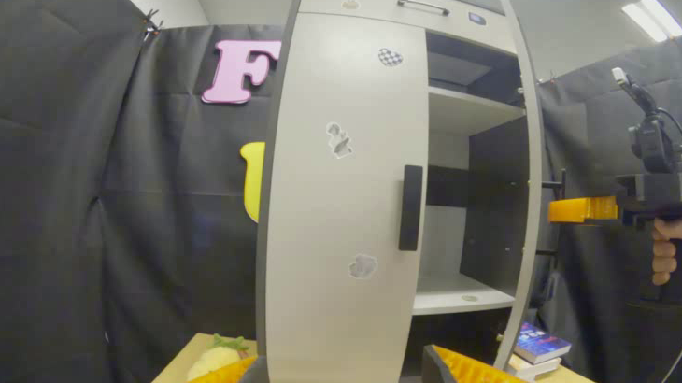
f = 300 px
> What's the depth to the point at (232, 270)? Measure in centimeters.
That's 97.2 centimeters.
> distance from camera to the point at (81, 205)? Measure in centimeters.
Approximately 74.3 centimeters.
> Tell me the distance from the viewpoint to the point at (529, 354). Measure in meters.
Roughly 0.511 meters.
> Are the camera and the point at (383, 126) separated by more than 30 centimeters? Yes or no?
yes
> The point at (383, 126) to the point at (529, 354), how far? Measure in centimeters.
My estimate is 68.9 centimeters.
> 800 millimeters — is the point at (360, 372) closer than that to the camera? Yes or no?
yes
